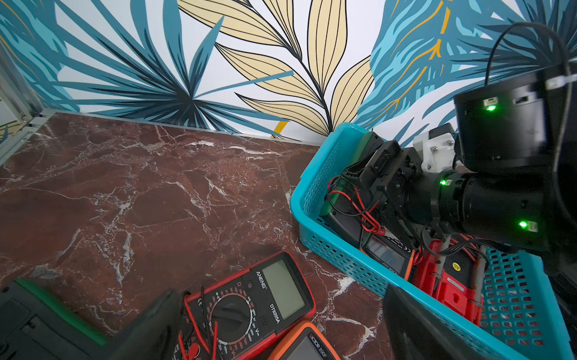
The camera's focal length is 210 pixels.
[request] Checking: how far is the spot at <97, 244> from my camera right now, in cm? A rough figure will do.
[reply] 29 centimetres.
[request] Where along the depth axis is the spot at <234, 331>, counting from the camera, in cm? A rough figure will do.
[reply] 24 centimetres.
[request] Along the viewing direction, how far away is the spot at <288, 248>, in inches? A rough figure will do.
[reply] 14 inches.
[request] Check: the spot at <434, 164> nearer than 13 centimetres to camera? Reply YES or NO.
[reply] NO.
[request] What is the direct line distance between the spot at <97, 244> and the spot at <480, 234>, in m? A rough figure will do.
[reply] 0.44 metres.
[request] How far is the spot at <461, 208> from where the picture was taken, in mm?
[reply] 195 millimetres.
